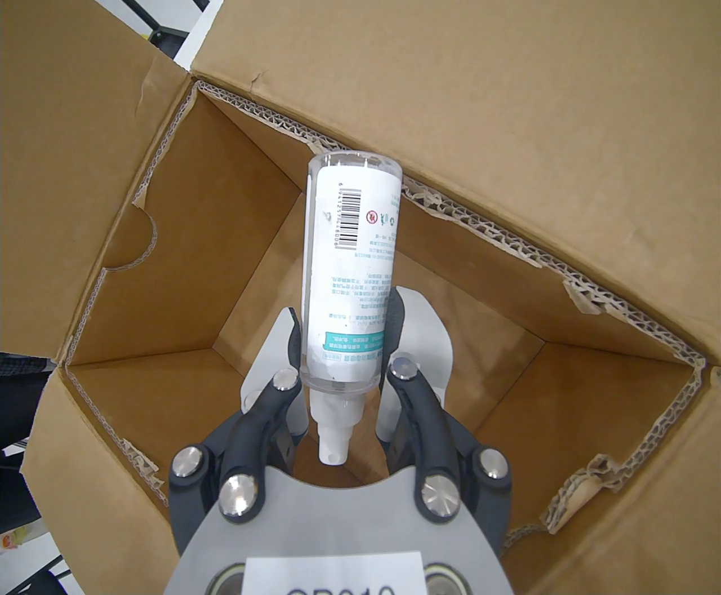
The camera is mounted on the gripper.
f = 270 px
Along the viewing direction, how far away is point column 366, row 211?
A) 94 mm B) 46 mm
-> A)
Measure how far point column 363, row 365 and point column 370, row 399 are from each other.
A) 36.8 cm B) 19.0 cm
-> B)
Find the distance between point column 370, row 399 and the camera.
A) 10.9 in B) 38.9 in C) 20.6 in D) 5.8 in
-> A)
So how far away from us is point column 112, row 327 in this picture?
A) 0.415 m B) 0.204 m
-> B)
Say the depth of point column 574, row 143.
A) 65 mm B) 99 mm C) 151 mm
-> B)
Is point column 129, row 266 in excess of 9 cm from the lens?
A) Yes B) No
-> A)
